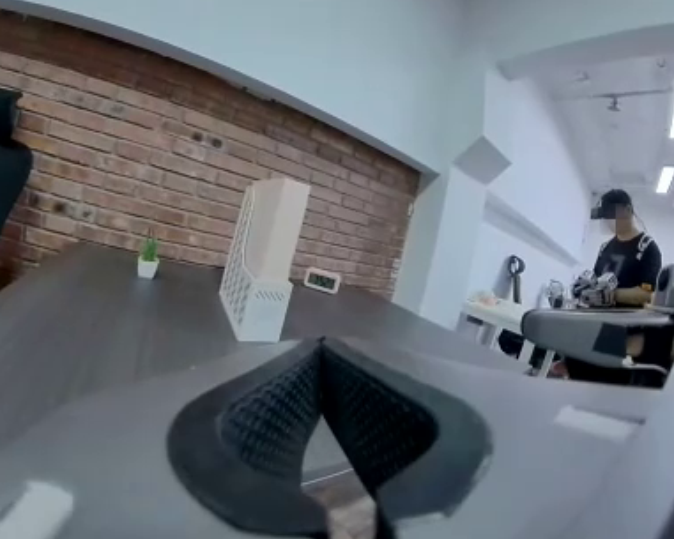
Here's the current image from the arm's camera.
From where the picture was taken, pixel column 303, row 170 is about 1009 mm away.
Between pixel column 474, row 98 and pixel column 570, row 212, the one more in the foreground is pixel column 474, row 98.
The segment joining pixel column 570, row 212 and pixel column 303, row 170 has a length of 4075 mm.
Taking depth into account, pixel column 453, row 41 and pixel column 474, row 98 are 465 mm apart.
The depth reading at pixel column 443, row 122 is 1217 mm.
